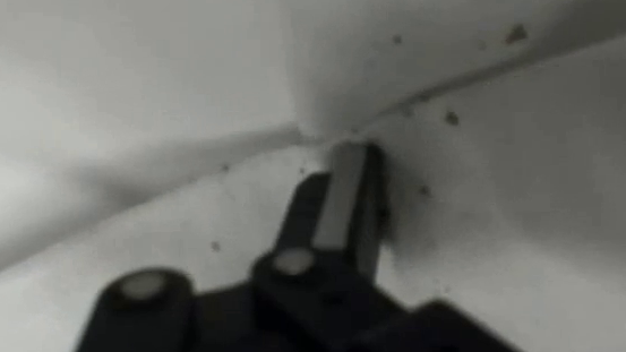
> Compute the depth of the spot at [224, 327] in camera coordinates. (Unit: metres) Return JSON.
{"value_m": 0.113}
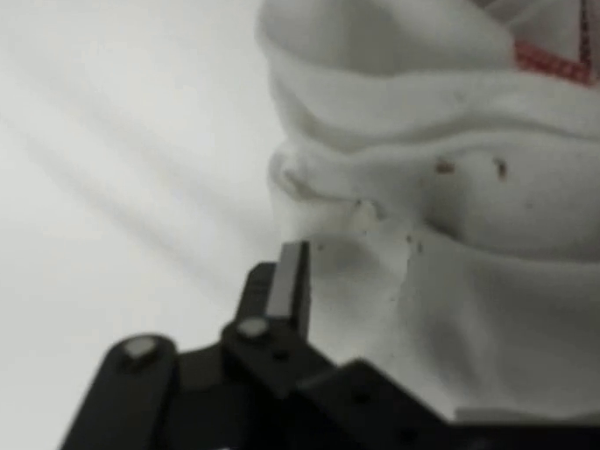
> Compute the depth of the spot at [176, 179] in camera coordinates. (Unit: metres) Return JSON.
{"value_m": 0.198}
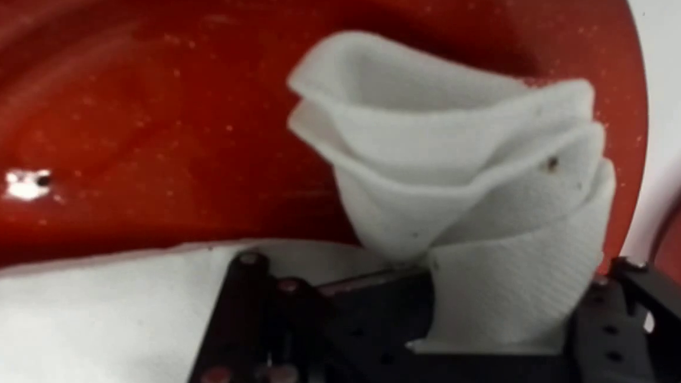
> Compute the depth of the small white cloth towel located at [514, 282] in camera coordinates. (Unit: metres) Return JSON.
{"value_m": 0.112}
